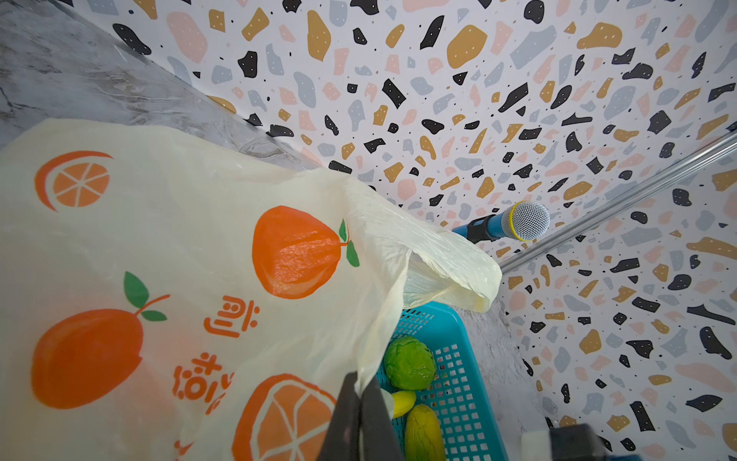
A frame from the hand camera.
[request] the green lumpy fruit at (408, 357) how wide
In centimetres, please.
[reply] About 6.9cm.
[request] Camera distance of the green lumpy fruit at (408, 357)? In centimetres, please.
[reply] About 36.3cm.
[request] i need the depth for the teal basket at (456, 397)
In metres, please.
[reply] About 0.361m.
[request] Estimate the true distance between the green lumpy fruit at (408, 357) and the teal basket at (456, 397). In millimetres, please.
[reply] About 85mm.
